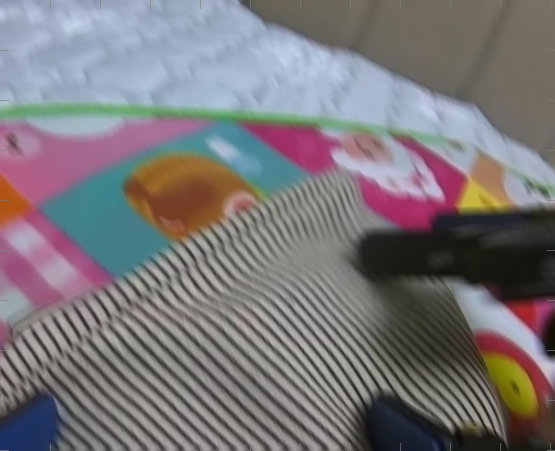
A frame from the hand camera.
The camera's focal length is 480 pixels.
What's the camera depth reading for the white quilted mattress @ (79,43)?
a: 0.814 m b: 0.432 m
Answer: b
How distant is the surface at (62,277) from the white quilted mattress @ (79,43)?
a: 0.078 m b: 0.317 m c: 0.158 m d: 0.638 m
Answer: b
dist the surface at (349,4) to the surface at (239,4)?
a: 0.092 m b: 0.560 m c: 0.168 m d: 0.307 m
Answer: c
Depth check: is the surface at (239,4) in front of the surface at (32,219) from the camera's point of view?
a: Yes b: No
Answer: b
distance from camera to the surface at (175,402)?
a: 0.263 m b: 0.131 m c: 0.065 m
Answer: b
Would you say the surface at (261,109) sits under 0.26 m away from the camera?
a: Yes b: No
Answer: b
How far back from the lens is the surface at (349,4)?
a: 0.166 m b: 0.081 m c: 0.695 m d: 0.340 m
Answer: c
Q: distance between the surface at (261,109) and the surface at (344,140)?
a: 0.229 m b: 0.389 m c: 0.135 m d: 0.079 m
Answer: d
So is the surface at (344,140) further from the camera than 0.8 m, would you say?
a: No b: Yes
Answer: a
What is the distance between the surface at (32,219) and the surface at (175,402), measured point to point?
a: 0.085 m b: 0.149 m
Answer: b
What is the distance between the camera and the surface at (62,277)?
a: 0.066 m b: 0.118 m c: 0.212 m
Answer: c
